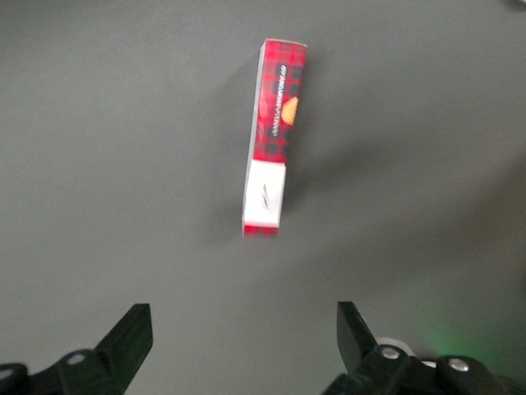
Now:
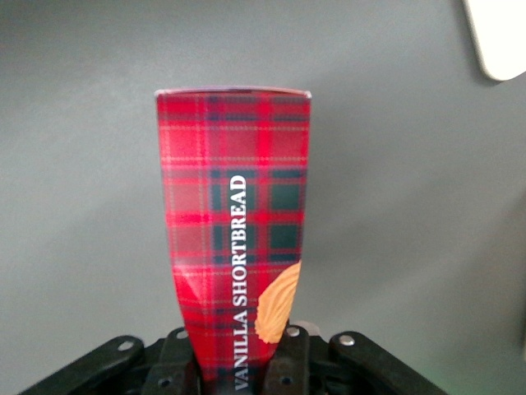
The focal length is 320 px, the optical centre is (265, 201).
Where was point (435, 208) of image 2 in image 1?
[454, 139]
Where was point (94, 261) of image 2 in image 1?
[125, 164]
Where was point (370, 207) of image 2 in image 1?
[388, 132]
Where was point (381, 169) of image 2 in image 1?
[402, 93]
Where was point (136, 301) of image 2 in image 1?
[162, 208]
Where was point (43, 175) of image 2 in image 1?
[84, 76]
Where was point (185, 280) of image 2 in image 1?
moved
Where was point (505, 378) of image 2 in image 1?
[511, 325]
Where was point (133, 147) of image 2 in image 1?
[166, 54]
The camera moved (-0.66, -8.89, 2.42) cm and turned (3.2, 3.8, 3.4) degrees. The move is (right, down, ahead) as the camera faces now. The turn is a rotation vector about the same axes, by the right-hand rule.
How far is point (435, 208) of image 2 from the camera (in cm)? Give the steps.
In image 1: (454, 139)
Lens distortion: small
Corrected for the turn = (454, 139) rotated by (-3.2, -3.8, -3.4) degrees = (421, 149)
Shift in y = 149 − 208 = -59 px
Pixels from centre = 149 − 201 = -52 px
Depth = (focal length × move down − pixels from centre × move ahead) ÷ shift = (320 × (-8.89) − (-52) × 2.42) ÷ (-59) = (-2844.8 − (-125.84)) ÷ (-59) = -2718.96 ÷ (-59) = 46.1 cm
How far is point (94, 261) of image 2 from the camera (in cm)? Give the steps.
In image 1: (125, 164)
Lens distortion: small
Corrected for the turn = (125, 164) rotated by (-3.2, -3.8, -3.4) degrees = (98, 190)
Shift in y = 190 − 261 = -71 px
Pixels from centre = 190 − 201 = -11 px
Depth = (focal length × move down − pixels from centre × move ahead) ÷ shift = (320 × (-8.89) − (-11) × 2.42) ÷ (-71) = (-2844.8 − (-26.62)) ÷ (-71) = -2818.18 ÷ (-71) = 39.7 cm
